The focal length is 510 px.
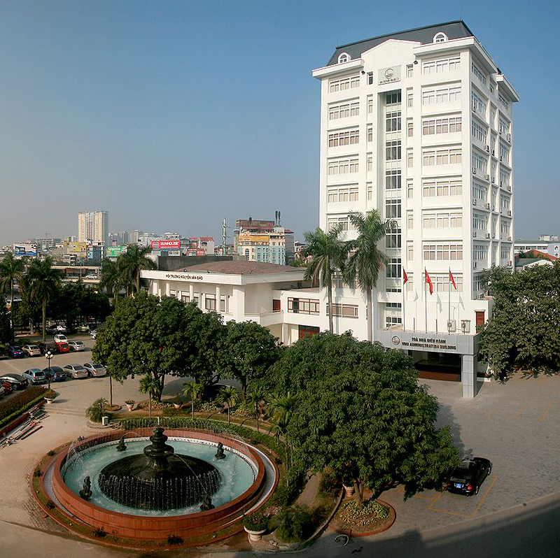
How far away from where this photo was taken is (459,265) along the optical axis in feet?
111

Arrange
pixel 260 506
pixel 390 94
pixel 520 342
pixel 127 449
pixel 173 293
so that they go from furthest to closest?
pixel 173 293 → pixel 390 94 → pixel 520 342 → pixel 127 449 → pixel 260 506

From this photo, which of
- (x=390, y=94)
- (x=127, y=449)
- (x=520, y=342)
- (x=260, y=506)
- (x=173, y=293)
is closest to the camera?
(x=260, y=506)

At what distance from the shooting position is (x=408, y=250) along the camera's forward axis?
3516 cm

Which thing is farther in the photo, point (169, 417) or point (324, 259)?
point (324, 259)

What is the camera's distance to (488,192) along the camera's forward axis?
37.6 metres

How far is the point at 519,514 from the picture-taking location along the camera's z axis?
1648 cm

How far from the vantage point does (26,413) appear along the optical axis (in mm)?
26266

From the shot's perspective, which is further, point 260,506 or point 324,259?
point 324,259

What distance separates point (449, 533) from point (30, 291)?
43.2 meters

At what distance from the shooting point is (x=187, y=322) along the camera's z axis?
1090 inches

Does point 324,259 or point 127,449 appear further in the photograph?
point 324,259

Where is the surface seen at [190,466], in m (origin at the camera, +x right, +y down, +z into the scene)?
(-3.41, 7.10, 19.36)

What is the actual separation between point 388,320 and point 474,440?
1421cm

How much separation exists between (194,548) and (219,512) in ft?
4.49

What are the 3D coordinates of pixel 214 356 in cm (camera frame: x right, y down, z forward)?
(-342, 408, 2669)

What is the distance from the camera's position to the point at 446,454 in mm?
15875

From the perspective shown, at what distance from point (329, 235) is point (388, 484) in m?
19.8

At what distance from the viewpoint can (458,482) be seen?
17.6m

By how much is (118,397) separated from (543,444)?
2233 cm

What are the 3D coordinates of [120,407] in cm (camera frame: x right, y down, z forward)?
(-863, 696, 2769)

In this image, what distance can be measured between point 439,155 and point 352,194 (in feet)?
21.0

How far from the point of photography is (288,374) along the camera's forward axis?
22.1 m
